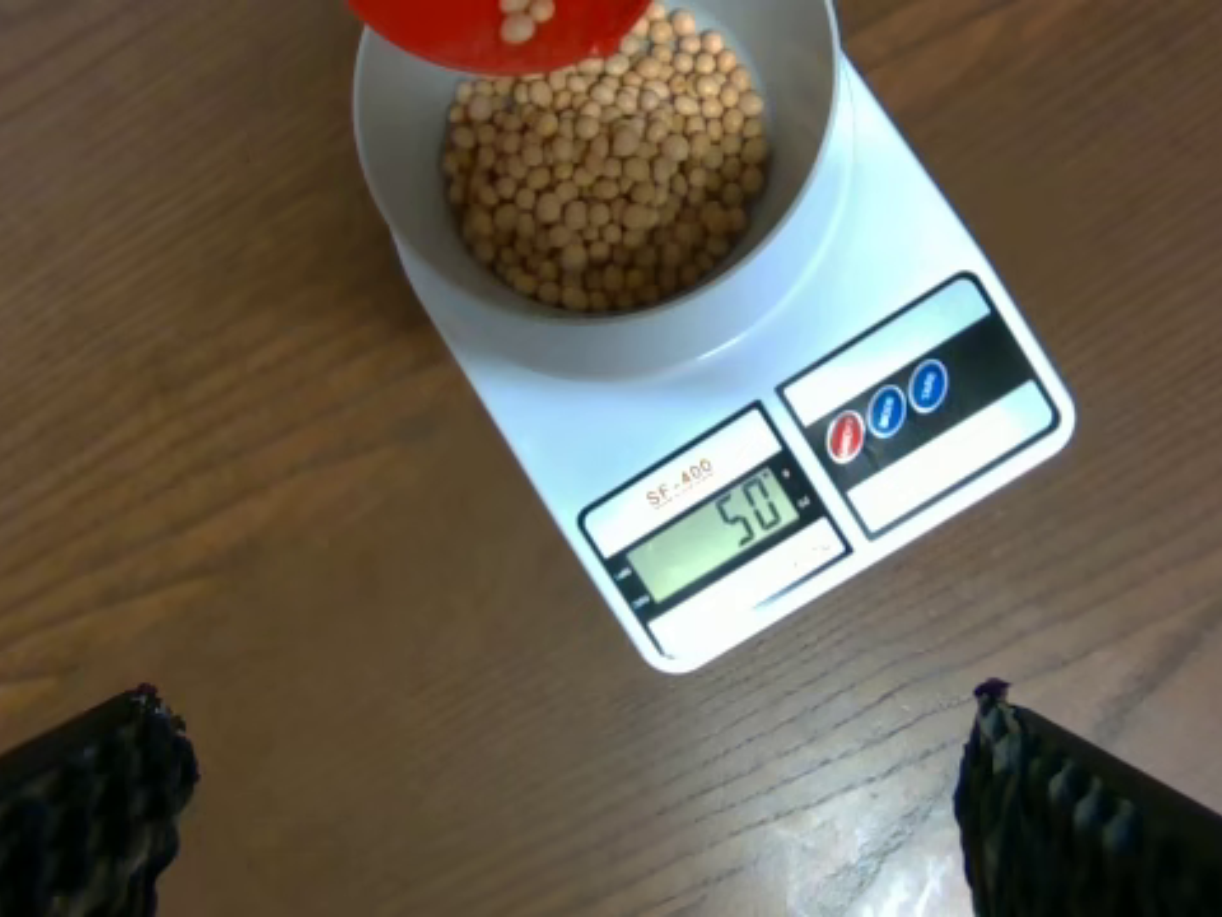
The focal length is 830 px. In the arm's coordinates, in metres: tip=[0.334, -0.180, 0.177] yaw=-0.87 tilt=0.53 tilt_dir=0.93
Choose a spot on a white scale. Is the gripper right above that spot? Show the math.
White scale: pixel (917, 510)
Where the gripper would land: (646, 600)
Gap right in the image ≈ 0.083 m
Gap up in the image ≈ 0.030 m
Image right, in the arm's axes = (cos(yaw), sin(yaw)) = (cos(-0.87), sin(-0.87)) = (0.645, -0.764)
Image up, in the arm's axes = (-sin(yaw), cos(yaw)) = (0.764, 0.645)
Move = gap right × image right + gap up × image up = 0.083 × (0.645, -0.764) + 0.030 × (0.764, 0.645) = (0.076, -0.044) m
New position = tip + move = (0.334, -0.180) + (0.076, -0.044) = (0.410, -0.224) m
Distance to move = √(0.076² + (-0.044)²) = 0.088 m
Lined up (within 0.02 m)? 0.088 ≥ 0.02, so no
